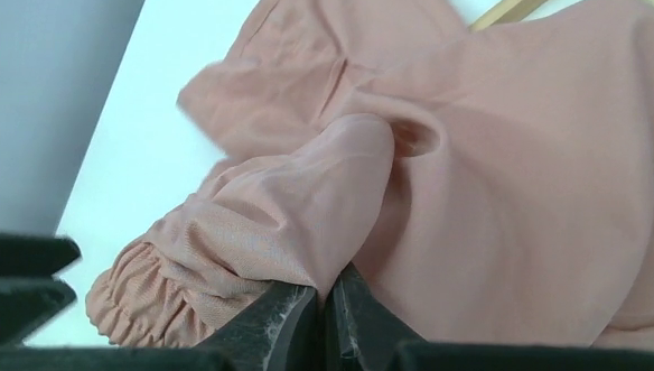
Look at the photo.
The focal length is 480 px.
Can you tell me which is farther away, the point at 418,320 or the point at 587,234? Use a full sentence.
Answer:
Of the two, the point at 418,320 and the point at 587,234, the farther is the point at 587,234.
Can you tell me which is farther away, the point at 232,339 or the point at 71,10? Use a full sentence.
Answer:
Of the two, the point at 232,339 and the point at 71,10, the farther is the point at 71,10.
Can you tell me which is farther away, the point at 261,202 or the point at 83,74? Use a full sentence.
Answer:
Of the two, the point at 261,202 and the point at 83,74, the farther is the point at 83,74.
